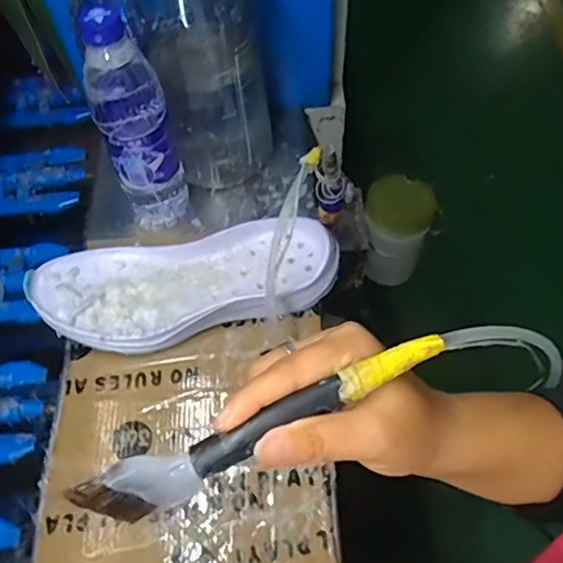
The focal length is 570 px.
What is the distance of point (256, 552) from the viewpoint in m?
0.444

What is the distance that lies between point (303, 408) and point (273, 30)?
1.526 feet

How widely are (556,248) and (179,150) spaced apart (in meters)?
0.395

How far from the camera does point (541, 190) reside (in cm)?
56.8

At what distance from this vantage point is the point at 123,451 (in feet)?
1.592

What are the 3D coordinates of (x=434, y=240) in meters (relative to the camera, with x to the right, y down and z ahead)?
(0.210, -0.057, 0.795)

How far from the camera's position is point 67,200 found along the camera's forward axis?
68.1 centimetres

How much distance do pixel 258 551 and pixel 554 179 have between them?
0.425m

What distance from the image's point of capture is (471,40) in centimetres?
54.9

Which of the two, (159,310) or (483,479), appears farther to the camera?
(159,310)

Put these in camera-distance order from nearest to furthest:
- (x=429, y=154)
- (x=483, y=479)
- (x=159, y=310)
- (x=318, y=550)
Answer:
(x=483, y=479)
(x=318, y=550)
(x=159, y=310)
(x=429, y=154)

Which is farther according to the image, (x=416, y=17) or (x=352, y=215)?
(x=352, y=215)

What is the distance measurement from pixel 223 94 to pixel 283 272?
0.180 metres

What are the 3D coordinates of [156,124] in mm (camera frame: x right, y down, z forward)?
(-113, -142, 510)

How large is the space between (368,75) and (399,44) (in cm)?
5.8

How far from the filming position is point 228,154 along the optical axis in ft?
1.929

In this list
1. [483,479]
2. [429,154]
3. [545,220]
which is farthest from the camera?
[429,154]

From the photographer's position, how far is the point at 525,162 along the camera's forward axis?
56.5 cm

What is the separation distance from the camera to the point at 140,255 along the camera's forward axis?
549 millimetres

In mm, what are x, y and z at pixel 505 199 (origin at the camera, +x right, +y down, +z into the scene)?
(232, -85, 600)

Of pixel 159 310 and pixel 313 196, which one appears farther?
pixel 313 196

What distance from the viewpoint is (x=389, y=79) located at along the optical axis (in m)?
0.643

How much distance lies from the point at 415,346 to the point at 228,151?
374mm
